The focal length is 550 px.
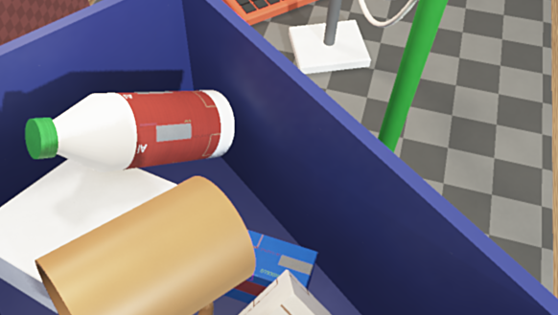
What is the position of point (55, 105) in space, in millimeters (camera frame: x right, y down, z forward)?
(-200, -46, 477)

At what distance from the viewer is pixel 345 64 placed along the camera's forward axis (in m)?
0.71

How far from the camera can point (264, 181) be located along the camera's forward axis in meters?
0.56

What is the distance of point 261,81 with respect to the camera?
447 millimetres

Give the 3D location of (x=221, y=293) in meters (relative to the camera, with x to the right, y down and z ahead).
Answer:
(-0.035, 0.083, 0.330)

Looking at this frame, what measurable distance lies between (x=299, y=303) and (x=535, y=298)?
136mm

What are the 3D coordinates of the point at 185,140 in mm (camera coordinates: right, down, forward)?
(-79, -15, 457)

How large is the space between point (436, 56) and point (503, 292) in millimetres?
469

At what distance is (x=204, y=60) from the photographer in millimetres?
522

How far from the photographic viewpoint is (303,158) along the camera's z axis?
0.46 metres

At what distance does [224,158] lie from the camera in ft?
2.03

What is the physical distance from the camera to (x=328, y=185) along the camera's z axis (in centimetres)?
44.3

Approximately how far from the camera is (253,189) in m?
0.59

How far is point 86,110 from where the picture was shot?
40.8 cm
